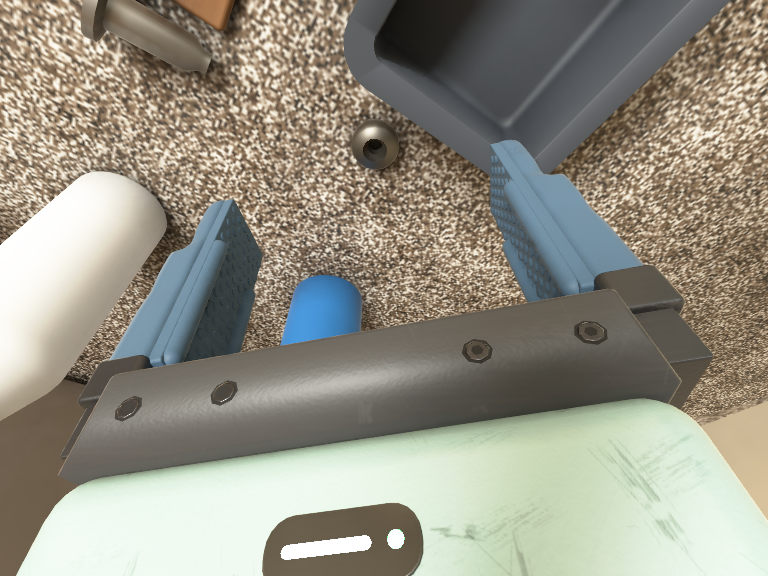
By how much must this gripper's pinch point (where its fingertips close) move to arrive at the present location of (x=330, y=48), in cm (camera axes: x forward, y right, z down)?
(7.6, -2.4, -10.7)

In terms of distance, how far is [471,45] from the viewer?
22.1 cm

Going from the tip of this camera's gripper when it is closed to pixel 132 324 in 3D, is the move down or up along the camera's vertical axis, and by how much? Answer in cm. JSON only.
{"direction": "down", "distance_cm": 4.2}

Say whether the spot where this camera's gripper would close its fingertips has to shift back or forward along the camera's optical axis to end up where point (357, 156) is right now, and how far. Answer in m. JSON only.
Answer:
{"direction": "forward", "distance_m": 0.107}

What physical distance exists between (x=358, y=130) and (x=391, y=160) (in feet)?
0.094

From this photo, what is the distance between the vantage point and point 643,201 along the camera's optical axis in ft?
0.967

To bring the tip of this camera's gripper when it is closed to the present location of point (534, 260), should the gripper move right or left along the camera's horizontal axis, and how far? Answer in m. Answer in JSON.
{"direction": "right", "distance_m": 0.050}

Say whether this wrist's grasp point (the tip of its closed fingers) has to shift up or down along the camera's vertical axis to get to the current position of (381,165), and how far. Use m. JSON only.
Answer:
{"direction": "up", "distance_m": 0.050}

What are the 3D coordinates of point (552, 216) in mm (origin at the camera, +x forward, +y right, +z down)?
(99, 43, -18)

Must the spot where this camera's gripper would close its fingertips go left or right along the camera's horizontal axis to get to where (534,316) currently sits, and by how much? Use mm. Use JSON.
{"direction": "right", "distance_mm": 32}

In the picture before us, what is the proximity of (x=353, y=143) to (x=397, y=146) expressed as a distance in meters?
0.029

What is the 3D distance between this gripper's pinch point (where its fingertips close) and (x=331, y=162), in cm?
14.0

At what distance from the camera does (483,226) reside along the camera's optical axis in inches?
12.28

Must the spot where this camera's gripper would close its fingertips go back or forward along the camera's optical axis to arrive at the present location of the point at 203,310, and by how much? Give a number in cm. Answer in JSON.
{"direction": "back", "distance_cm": 4.3}

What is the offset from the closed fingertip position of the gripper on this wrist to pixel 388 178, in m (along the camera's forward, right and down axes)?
(0.133, 0.010, -0.048)

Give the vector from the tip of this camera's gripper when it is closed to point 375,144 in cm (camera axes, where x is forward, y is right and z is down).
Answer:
(11.5, 0.1, -6.6)

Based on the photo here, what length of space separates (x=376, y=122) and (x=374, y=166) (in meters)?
0.028

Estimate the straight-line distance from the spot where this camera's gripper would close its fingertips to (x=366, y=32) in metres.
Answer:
0.085

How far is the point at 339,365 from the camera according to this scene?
0.066 meters

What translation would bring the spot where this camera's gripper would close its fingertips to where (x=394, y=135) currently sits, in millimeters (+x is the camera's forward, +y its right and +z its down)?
(100, 14, -66)
